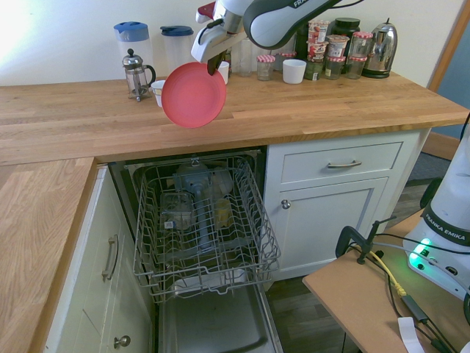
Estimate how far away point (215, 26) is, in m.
0.659
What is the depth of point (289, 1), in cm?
51.6
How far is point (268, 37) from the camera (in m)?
0.564
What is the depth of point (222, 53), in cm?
78.0
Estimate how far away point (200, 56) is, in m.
0.695
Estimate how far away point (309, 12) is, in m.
0.520
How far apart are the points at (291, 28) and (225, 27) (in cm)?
19.3
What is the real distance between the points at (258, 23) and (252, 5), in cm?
3.6
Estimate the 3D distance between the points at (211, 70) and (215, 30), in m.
0.164
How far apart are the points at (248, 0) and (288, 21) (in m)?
0.136
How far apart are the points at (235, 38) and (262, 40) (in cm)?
21.0
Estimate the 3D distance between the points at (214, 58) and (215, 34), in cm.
12.0
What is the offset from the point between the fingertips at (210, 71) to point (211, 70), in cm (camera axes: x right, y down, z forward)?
0.6, 0.4, -2.2
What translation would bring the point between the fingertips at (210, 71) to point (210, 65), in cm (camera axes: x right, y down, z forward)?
0.3, -0.5, -3.1
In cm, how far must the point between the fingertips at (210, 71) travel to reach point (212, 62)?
4.8
